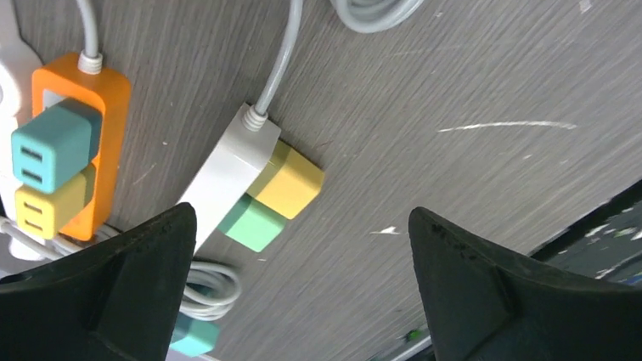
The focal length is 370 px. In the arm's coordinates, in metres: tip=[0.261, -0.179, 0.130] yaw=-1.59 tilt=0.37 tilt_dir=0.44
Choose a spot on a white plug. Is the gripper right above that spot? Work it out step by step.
White plug: at (236, 162)
Where the gripper would land: (332, 106)
Offset right in the picture ≈ -0.051 m
Offset up in the picture ≈ -0.020 m
Picture right, in the arm's axes = (cos(yaw), sin(yaw)) = (cos(-1.59), sin(-1.59)) = (-0.019, -1.000)
Picture up, in the arm's axes = (-sin(yaw), cos(yaw)) = (1.000, -0.019)
Move = offset right * picture right + offset up * picture up = -0.051 * (-0.019, -1.000) + (-0.020) * (1.000, -0.019) = (-0.019, 0.051) m
Goal = tip + move = (0.261, -0.179) + (-0.019, 0.051) = (0.242, -0.128) m
Distance to move = sqrt((-0.019)^2 + 0.051^2) = 0.054 m
Lined up (within 0.02 m)? 0.054 >= 0.02, so no
